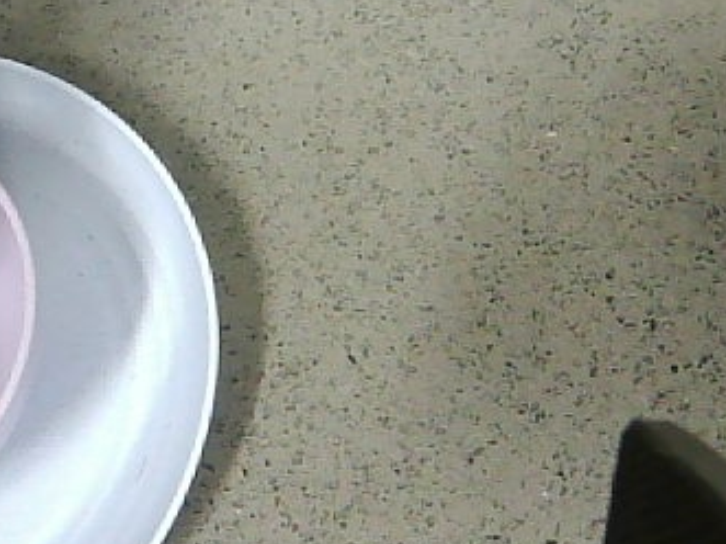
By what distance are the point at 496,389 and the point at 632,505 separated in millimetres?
229

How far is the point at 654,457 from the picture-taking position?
0.112m

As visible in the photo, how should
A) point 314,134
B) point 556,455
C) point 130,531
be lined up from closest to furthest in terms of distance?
point 130,531 → point 556,455 → point 314,134

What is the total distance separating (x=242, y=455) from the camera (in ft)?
1.116

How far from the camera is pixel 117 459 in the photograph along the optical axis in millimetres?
332

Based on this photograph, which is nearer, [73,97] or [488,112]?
[73,97]

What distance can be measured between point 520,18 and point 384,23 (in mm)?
49

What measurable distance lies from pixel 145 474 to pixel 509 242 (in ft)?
0.457

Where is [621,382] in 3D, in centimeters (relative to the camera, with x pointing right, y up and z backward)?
(8.0, -3.4, -34.7)

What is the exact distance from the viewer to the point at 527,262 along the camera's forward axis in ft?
1.192

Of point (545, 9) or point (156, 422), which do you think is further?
point (545, 9)

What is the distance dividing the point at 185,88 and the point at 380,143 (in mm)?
75

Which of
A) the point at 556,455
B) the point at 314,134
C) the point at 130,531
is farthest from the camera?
the point at 314,134

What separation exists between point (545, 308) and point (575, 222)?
3.3cm

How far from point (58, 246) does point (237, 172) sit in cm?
6.6

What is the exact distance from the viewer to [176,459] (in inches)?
12.53

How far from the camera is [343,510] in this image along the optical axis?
0.334 m

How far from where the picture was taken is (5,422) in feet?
0.965

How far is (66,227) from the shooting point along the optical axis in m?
0.362

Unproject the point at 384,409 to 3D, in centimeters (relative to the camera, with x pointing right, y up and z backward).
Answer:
(0.7, -4.3, -34.5)

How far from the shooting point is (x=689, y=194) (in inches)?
14.63

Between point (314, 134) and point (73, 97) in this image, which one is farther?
point (314, 134)

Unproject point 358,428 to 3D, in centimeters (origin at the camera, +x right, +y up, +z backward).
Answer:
(-0.1, -4.8, -34.3)
